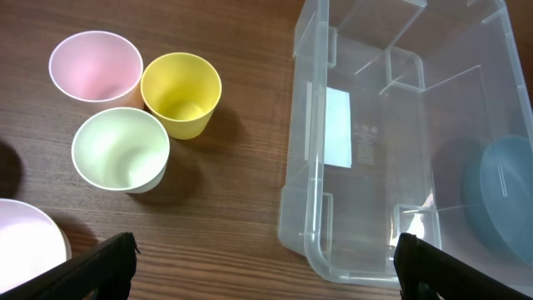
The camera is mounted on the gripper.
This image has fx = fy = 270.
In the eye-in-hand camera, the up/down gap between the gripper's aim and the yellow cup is 1 cm up.
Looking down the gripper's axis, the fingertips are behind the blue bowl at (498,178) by 21 cm.
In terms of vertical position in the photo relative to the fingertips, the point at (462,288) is further down.
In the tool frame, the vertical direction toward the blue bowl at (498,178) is down.
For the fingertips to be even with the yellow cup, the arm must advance 24 cm.
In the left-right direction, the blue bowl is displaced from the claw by 28 cm right.
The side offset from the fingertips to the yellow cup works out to 10 cm left.
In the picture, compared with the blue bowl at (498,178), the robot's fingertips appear lower.
